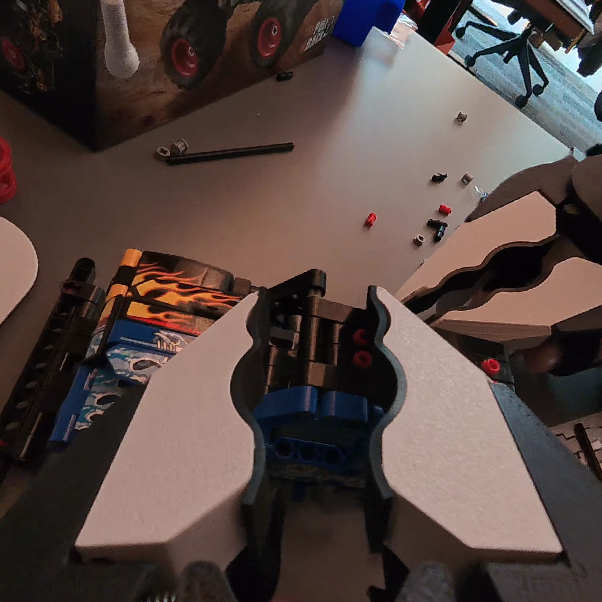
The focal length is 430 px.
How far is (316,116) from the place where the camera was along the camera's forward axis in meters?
0.361

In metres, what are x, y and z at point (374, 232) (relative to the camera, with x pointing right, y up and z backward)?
(0.053, 0.046, -0.310)

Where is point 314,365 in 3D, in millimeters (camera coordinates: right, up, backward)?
(5, -20, -129)

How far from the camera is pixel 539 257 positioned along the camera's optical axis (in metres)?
0.202

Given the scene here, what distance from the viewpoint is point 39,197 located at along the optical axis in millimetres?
222

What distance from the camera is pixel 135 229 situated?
232 mm

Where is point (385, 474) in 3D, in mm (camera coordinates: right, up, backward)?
(14, -30, -70)

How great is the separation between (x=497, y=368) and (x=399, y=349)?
92 mm

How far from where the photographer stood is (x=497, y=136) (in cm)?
48.3

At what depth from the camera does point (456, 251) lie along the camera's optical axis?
19.2cm

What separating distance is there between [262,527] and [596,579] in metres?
0.132

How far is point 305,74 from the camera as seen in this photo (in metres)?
0.387

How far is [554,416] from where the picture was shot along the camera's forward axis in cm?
28.0

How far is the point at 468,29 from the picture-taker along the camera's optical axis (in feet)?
9.703
